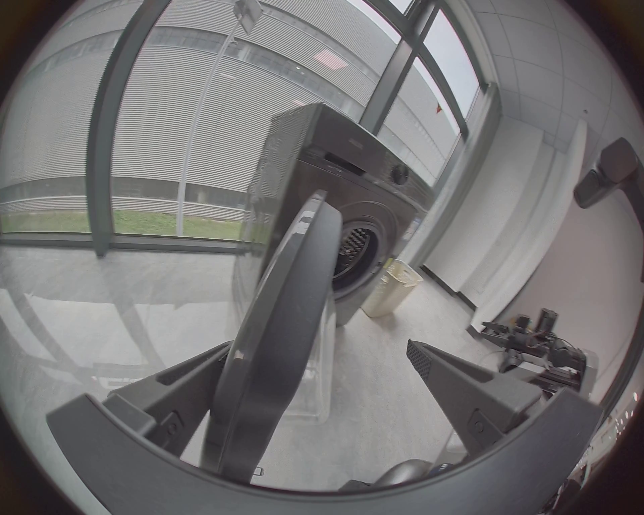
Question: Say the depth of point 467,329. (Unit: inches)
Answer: 61.3 inches.

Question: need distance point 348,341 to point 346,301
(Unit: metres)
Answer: 0.293 metres.

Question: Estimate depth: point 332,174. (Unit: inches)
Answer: 14.2 inches.

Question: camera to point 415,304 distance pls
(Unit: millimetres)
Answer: 1556 millimetres.

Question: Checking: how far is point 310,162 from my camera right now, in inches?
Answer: 12.7 inches.

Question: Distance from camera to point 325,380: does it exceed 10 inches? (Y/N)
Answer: Y.

